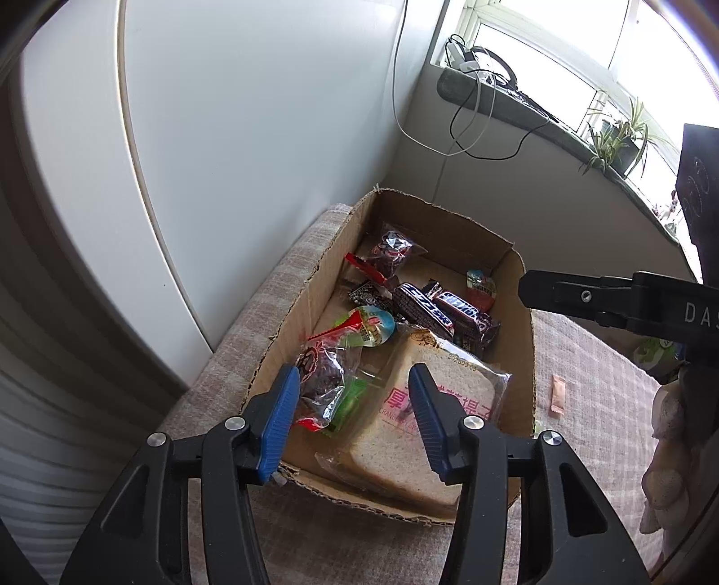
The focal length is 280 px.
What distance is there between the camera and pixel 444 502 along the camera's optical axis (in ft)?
0.42

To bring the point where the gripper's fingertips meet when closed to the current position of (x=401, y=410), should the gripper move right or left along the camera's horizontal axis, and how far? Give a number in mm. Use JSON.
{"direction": "right", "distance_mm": 29}

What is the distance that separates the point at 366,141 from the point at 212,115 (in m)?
0.31

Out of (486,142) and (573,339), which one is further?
(486,142)

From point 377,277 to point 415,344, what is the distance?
0.08 m

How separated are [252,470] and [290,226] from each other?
0.24 m

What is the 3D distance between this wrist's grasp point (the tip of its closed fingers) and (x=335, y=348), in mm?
42

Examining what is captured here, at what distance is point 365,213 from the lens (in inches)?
10.51

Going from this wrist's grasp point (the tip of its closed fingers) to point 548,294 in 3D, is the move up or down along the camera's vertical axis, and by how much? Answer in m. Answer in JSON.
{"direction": "up", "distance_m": 0.037}

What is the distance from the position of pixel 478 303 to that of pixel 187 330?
0.26 meters

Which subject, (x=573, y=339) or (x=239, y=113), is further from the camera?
(x=573, y=339)

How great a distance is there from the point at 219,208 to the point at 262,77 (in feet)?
0.28

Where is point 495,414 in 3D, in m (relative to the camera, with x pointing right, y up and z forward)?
(0.104, -0.085, 0.171)

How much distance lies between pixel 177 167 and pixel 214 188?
0.115ft

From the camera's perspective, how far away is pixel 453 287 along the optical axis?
0.28 metres

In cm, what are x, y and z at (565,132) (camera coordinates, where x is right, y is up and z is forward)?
(46.7, 36.6, 39.2)

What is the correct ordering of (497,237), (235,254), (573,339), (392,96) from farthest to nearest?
(392,96) → (573,339) → (497,237) → (235,254)

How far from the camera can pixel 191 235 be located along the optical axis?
0.14 m

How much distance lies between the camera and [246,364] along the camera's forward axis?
7.83 inches

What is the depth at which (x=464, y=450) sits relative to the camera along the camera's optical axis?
0.225ft

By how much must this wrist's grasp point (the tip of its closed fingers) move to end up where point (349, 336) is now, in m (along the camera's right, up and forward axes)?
(-0.003, 0.010, 0.048)

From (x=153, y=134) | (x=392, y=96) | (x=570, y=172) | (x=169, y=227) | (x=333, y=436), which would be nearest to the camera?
(x=153, y=134)

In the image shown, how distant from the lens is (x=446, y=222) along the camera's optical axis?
270 mm

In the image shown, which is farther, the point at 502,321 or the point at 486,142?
the point at 486,142

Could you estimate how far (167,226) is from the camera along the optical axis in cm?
11.4

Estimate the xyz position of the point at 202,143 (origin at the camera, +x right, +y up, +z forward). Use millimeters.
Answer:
(-77, 79, 109)

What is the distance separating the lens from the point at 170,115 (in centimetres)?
8.0
